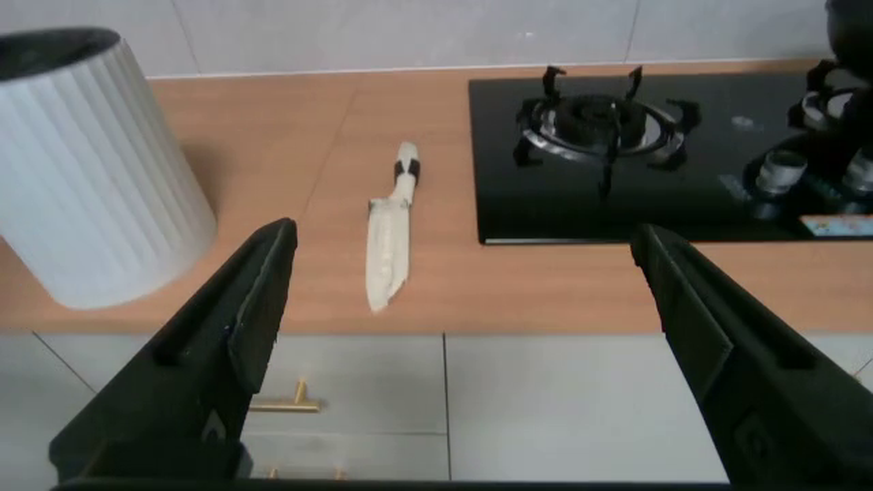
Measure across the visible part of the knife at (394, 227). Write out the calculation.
True size ≈ 3.9 cm
Opposite edges: (368, 224), (409, 229)
Size in the image = sqrt((409 - 368)^2 + (229 - 224)^2) = 41 px
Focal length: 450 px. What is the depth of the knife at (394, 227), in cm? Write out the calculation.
Distance = focal length * true size / size in the image = 450 * 3.9 / 41 = 42.8 cm
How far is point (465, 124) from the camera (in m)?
0.598
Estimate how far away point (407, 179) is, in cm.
48.7
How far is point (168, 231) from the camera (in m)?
0.415
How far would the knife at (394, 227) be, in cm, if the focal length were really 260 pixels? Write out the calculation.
Distance = focal length * true size / size in the image = 260 * 3.9 / 41 = 24.7 cm
